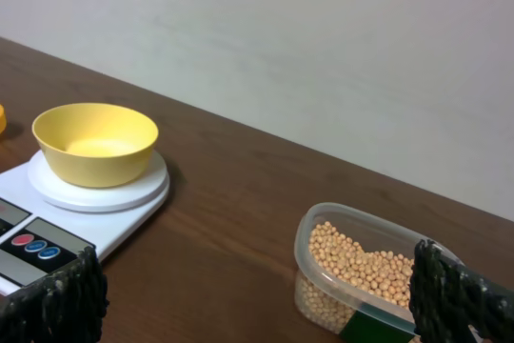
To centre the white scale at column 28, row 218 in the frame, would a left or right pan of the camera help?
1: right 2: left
2: left
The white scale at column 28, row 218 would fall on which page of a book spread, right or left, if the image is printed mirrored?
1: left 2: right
2: right
